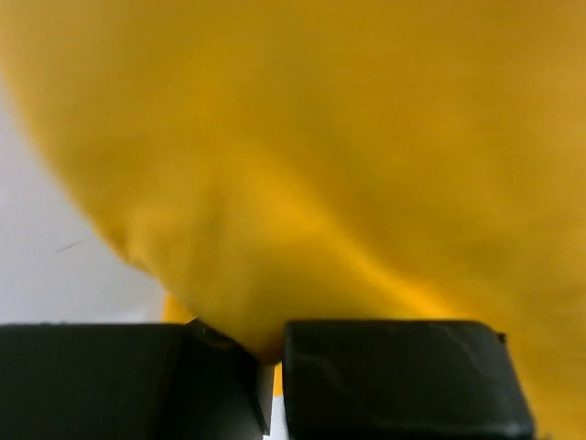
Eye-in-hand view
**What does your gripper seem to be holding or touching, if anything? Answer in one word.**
Fabric

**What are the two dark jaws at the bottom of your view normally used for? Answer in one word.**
Gripping

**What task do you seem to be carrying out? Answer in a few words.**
Picking up or moving cloth

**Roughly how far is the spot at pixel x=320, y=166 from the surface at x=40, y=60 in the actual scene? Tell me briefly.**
3 inches or so.

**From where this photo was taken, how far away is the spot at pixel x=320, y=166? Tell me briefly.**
Somewhere near 4 inches.

